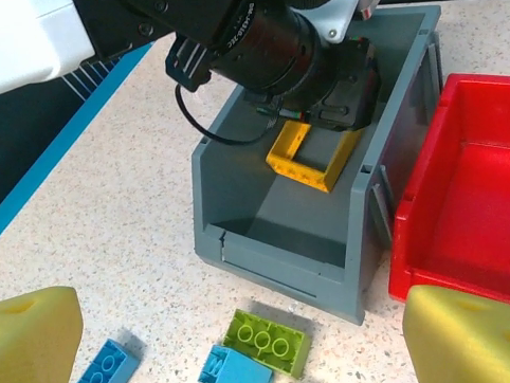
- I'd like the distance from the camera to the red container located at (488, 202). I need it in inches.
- 13.3 in
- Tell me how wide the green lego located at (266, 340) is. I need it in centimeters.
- 3.2 cm
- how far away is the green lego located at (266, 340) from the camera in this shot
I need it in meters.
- 0.332 m
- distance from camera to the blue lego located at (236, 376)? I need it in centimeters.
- 30.7 cm
